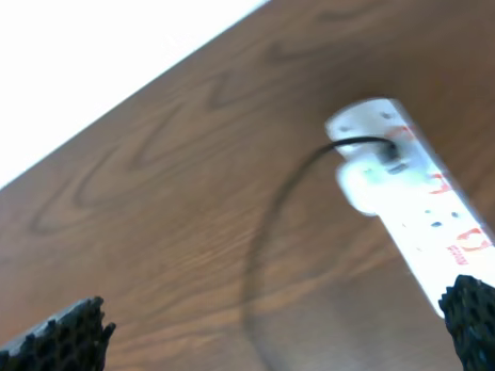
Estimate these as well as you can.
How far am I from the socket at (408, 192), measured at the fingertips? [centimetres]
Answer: 24.5
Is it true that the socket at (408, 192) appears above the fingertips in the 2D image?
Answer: yes
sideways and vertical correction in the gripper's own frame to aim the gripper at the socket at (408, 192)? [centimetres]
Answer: 12.6 to the right, 5.6 down
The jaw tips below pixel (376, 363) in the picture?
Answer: no
